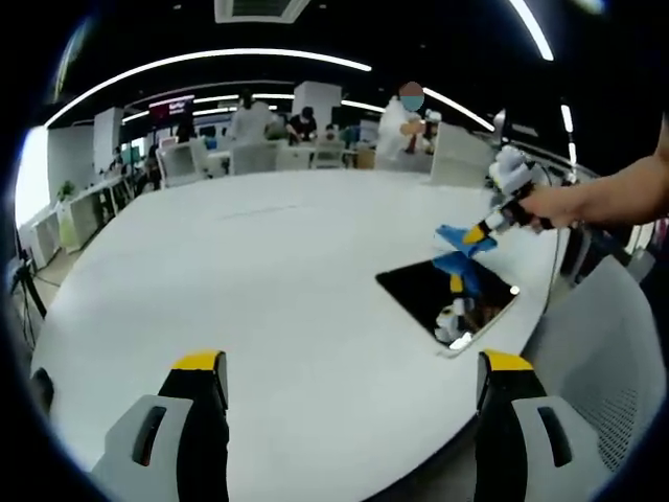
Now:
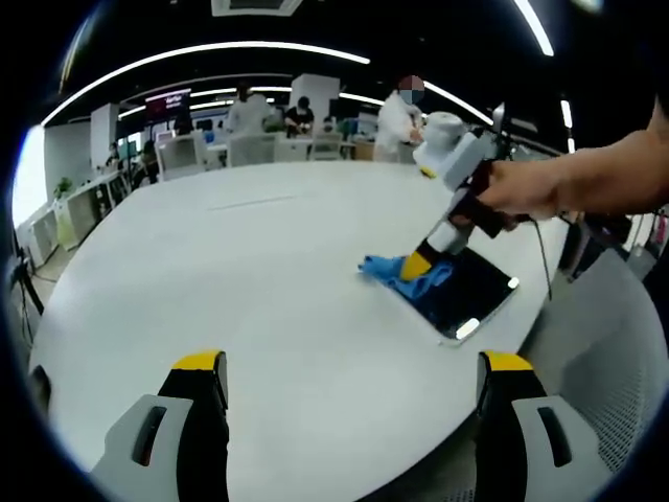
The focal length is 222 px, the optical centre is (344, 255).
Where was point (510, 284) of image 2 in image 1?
[512, 291]
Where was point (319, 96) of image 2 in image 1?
[321, 104]
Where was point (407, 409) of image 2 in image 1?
[408, 415]
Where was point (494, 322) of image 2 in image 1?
[495, 330]
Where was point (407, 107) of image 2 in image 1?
[407, 114]
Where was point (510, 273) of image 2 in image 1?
[511, 281]
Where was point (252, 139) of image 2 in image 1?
[255, 147]
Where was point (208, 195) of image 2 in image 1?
[212, 203]
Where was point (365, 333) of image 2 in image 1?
[368, 341]
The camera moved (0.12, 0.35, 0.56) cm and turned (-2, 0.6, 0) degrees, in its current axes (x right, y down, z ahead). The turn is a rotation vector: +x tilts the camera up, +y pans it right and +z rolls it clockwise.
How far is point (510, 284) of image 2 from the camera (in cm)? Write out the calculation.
Same point in image 1: (512, 291)
Lens distortion: too large to triangulate
Estimated depth: about 30.4 cm
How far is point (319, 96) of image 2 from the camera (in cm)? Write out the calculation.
Same point in image 1: (321, 104)
Lens distortion: too large to triangulate
Estimated depth: about 444.1 cm
